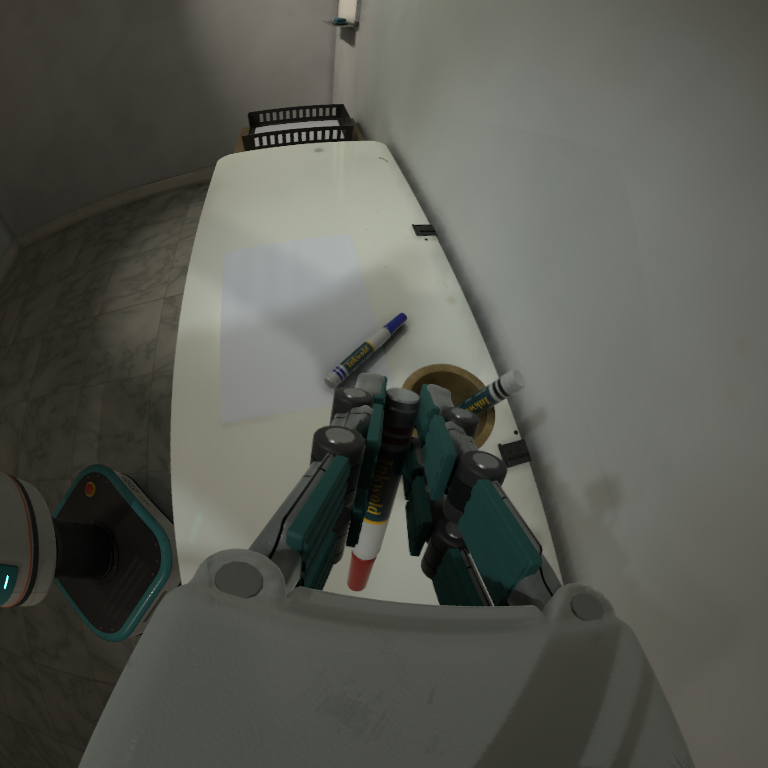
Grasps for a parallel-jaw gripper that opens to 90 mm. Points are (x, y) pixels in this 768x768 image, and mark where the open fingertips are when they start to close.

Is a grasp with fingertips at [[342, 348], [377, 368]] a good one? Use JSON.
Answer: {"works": true}

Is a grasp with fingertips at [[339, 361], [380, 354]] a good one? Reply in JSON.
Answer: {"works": false, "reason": "slips"}

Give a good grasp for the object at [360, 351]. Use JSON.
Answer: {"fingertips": [[357, 341], [379, 359]]}

